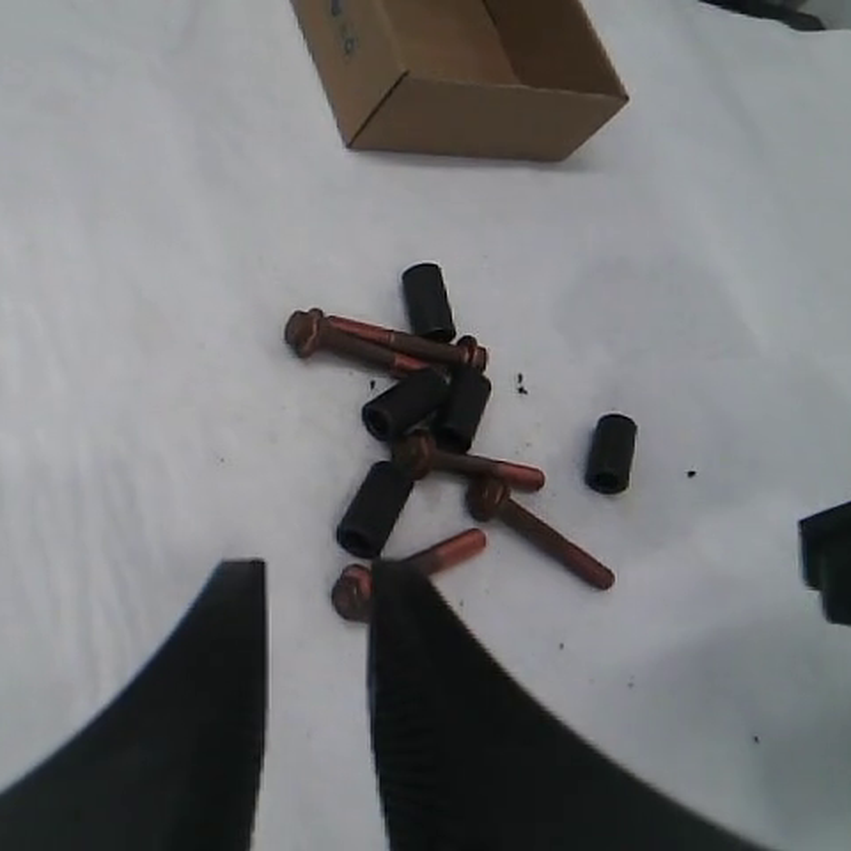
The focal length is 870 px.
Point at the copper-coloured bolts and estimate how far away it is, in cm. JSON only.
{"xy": [470, 465], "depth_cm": 35.0}
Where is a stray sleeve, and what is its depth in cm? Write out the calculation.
Pixel: (610, 452)
Opposite edges: (603, 494), (618, 413)
Size in the image = sqrt((618 - 603)^2 + (494 - 413)^2) = 82 px
Actual size ≈ 3.8 cm
Distance = focal length * actual size / size in the image = 870 * 3.8 / 82 = 40.3 cm
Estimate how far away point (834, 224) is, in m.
0.614
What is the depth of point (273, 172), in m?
0.382
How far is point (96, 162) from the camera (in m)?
0.339
